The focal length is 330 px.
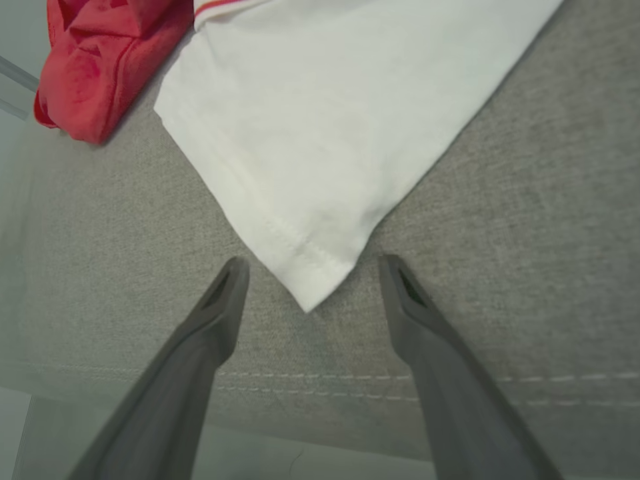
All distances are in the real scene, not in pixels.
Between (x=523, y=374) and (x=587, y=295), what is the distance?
2.4 centimetres

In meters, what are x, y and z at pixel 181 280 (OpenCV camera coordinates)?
(-0.063, 0.018, 0.145)

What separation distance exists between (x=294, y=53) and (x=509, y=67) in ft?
0.262

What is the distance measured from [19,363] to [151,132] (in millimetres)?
226

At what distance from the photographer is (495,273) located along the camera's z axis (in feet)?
0.274

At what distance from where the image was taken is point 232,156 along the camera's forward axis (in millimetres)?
137

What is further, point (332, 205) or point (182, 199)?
point (182, 199)

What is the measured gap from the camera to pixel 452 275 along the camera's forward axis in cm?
8.8

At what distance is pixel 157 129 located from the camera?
0.178 metres

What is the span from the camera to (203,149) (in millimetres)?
149

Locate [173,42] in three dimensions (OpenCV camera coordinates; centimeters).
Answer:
(-8.5, -11.5, 18.3)

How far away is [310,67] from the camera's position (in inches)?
4.86

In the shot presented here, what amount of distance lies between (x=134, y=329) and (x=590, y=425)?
0.176 m

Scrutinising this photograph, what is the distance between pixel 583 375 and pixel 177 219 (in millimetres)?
156

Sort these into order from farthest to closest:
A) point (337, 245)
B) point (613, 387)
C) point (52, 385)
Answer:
point (52, 385) > point (337, 245) > point (613, 387)

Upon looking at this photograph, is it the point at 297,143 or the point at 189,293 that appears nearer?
the point at 297,143

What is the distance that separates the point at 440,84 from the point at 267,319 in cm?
9.6

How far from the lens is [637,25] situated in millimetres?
72

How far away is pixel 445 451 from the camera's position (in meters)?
0.062

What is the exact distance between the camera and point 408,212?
0.313 ft

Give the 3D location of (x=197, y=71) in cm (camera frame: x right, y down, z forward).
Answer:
(-6.4, -8.8, 16.5)

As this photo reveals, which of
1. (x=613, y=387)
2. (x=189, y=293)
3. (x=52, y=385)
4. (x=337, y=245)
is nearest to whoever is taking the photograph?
(x=613, y=387)

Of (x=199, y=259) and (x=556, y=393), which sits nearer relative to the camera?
(x=556, y=393)
